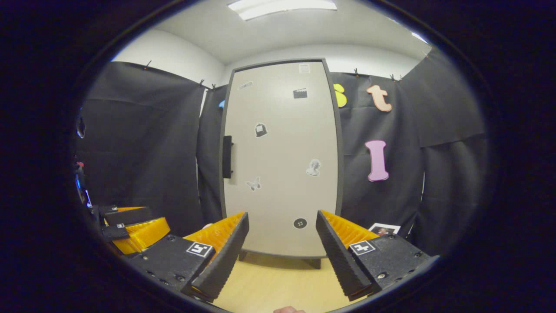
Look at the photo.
farther from camera: pixel (x=198, y=236) than the cabinet at (x=280, y=158)? no
farther from camera: pixel (x=291, y=167) than pixel (x=193, y=211)? no
farther from camera: pixel (x=174, y=208) than pixel (x=255, y=108)? yes
